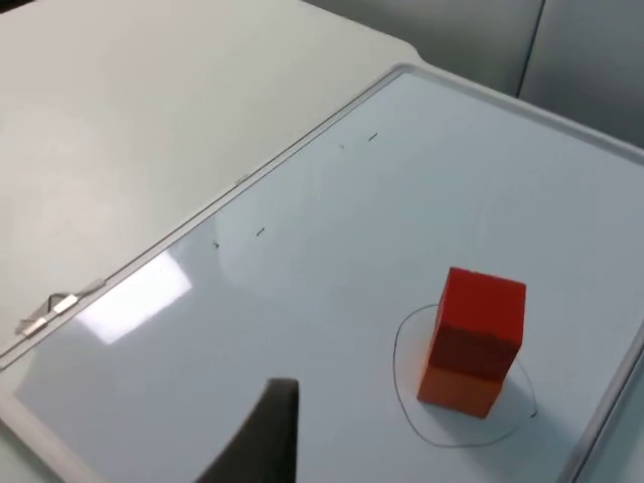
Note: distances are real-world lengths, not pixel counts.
Q1. How distant is pixel <537, 343> from pixel <635, 37>?
A1. approximately 39.2 cm

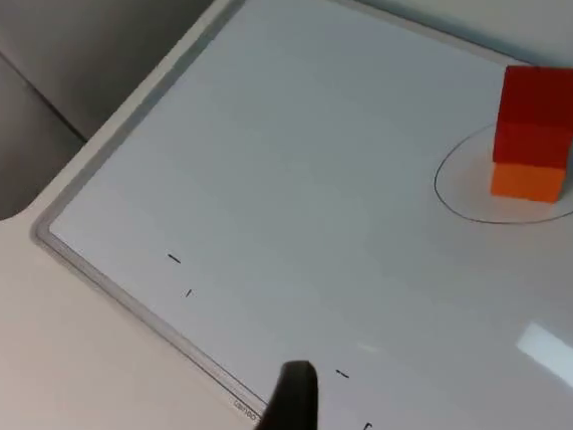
Q2. How distant is pixel <470, 367> from pixel <416, 374>?
A2. approximately 3.8 cm

